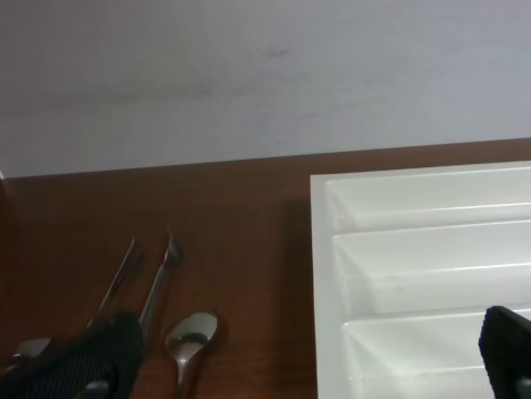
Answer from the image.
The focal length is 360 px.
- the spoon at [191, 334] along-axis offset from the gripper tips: 6.0in
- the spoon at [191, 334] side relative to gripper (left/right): left
